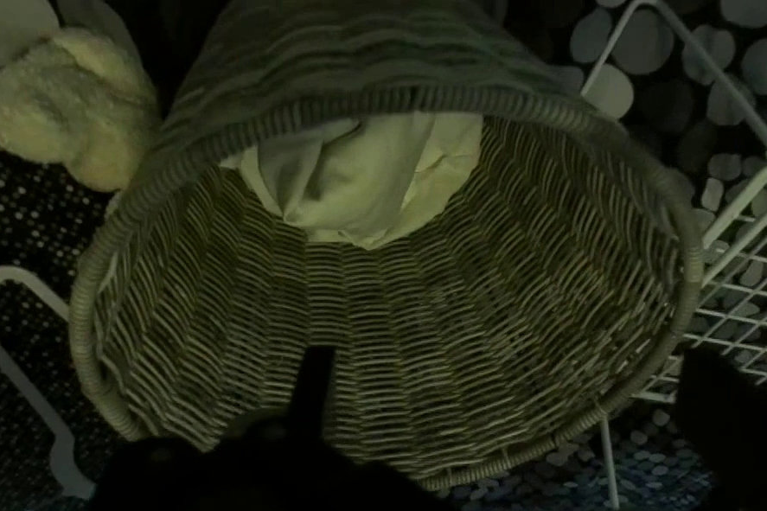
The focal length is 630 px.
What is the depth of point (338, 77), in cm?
21.5
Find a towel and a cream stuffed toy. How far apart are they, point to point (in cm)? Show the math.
Towel: pixel (371, 182), depth: about 39.5 cm
Cream stuffed toy: pixel (73, 108), depth: about 41.1 cm
Gap in the image plane: about 20.0 cm
Depth gap = 41.1 - 39.5 = 1.6 cm
Distance = sqrt(gap in the image plane^2 + depth gap^2) = sqrt(20.0^2 + 1.6^2) = 20.1 cm
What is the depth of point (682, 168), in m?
0.520
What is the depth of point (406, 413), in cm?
41.2
